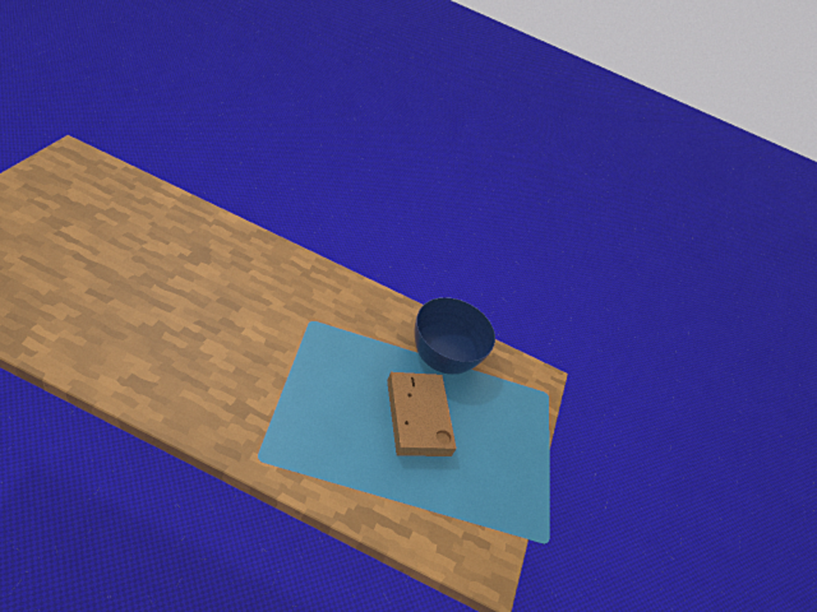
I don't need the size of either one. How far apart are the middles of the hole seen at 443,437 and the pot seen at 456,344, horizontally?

Approximately 21.4 centimeters.

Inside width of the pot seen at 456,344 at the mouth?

Approximately 15.1 centimeters.

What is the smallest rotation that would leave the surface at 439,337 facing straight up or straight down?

Approximately 0°.

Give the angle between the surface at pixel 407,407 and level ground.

Approximately 0°.

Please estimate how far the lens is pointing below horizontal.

Approximately 45°.

